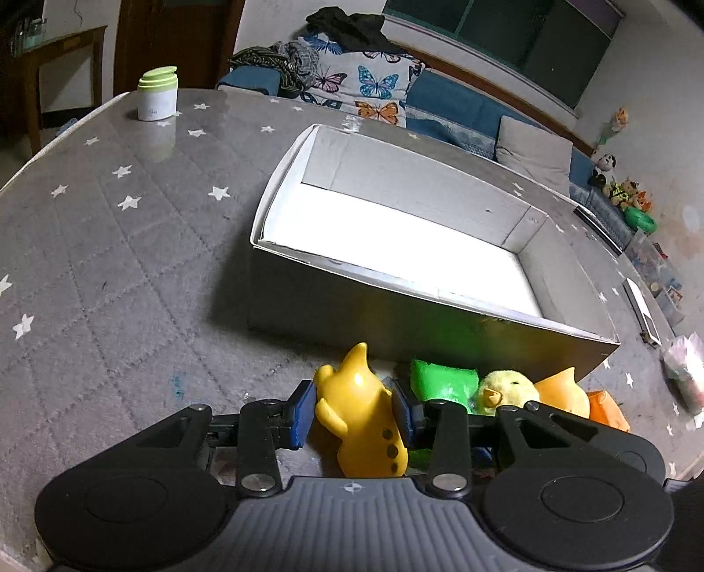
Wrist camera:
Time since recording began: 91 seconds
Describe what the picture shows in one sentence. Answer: A gripper is around a shiny yellow toy in front of an open, empty box on a grey star-patterned surface, with other small colourful items nearby and a sofa behind.
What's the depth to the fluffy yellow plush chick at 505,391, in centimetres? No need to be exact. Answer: 18 centimeters
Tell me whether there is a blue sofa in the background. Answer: Yes, there is a blue sofa in the background.
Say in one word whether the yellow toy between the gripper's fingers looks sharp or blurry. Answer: Sharp
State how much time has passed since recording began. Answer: 91 seconds
